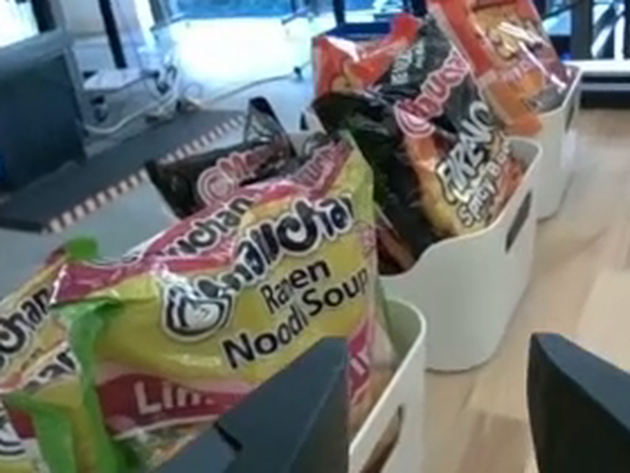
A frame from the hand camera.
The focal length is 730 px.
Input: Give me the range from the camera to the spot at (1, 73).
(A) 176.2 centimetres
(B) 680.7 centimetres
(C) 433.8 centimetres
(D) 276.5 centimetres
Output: (D) 276.5 centimetres
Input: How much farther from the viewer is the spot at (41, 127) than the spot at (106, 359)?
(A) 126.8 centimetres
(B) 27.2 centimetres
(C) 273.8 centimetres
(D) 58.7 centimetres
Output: (C) 273.8 centimetres
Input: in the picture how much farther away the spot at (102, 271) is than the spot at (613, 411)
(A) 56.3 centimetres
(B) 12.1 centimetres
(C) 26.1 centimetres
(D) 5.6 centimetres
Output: (B) 12.1 centimetres
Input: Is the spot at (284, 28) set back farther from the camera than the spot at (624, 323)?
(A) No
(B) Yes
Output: (B) Yes
